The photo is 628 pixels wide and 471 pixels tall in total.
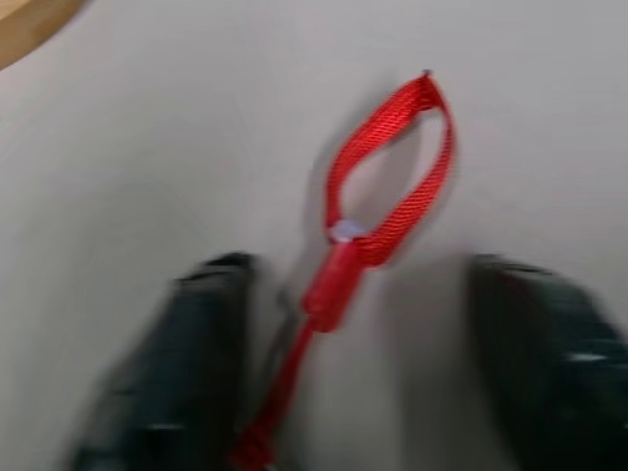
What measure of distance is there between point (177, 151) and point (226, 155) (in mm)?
13

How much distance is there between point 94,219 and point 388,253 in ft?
0.230

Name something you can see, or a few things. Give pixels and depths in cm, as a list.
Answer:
- keychain (381,186): 11.7 cm

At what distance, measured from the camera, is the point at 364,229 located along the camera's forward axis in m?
0.108

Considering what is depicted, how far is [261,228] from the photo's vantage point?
0.366 ft

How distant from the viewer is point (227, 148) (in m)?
0.127

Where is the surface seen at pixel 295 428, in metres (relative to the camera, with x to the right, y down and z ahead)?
(-0.003, 0.034, 0.087)

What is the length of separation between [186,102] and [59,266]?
5.7cm

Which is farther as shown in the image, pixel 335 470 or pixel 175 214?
pixel 175 214

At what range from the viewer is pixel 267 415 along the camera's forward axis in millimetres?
87

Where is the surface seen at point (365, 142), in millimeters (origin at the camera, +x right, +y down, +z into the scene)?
(12, -22, 117)

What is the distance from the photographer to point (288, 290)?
4.02 inches

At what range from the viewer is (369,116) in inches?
4.77

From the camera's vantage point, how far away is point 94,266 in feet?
0.358

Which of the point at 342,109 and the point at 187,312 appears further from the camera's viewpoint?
the point at 342,109

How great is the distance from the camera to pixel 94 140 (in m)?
0.133
